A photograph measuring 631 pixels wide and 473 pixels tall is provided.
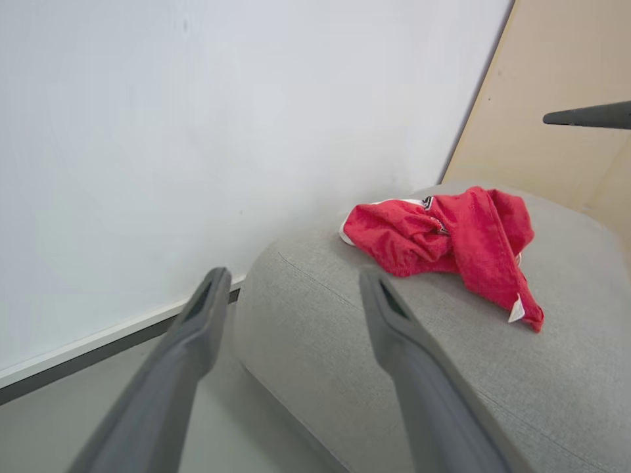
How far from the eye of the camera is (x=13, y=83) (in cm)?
34.3

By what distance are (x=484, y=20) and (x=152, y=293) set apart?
1.407m

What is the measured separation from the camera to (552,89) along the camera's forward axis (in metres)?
1.092

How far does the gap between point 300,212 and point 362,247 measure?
48.3 cm

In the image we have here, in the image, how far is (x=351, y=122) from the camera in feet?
2.978

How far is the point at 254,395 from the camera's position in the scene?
24.45 inches

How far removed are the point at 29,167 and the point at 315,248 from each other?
408mm

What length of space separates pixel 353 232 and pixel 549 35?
110.0 cm

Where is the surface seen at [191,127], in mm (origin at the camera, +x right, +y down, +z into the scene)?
(-215, -191, 548)

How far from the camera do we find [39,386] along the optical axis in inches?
20.09

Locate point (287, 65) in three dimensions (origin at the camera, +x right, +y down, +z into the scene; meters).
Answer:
(-0.057, -0.344, 0.652)

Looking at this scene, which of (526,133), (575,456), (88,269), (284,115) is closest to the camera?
(575,456)

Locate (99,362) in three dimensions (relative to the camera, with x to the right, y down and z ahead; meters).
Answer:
(-0.430, 0.253, 0.588)

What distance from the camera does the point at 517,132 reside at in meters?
1.192

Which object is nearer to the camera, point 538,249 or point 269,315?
point 269,315

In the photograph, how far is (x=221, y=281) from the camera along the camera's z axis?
9.4 centimetres

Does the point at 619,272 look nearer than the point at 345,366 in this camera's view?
No

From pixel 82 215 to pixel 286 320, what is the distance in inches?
13.95

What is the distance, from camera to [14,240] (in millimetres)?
405

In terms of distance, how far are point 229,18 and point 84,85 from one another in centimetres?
25.6

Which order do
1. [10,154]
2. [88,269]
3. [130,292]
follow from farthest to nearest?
[130,292]
[88,269]
[10,154]

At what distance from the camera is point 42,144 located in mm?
390

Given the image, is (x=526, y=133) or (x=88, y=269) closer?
(x=88, y=269)
